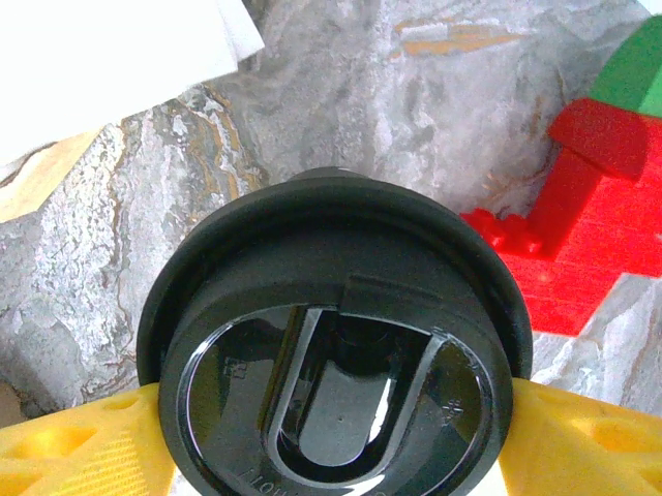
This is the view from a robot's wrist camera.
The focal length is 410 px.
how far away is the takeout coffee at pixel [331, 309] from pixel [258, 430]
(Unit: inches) 1.4
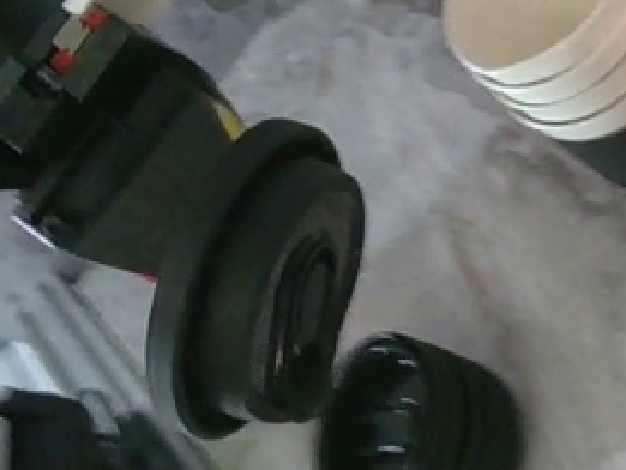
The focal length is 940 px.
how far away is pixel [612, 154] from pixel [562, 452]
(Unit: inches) 5.9
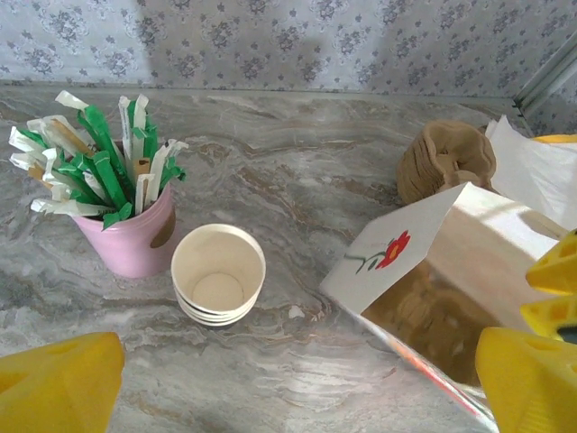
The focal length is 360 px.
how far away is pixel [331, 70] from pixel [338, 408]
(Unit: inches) 23.0
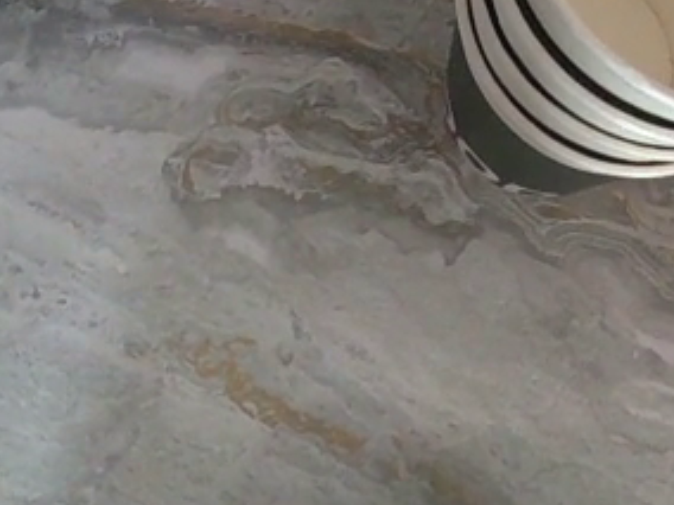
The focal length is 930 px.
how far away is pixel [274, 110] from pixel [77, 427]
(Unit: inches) 4.8
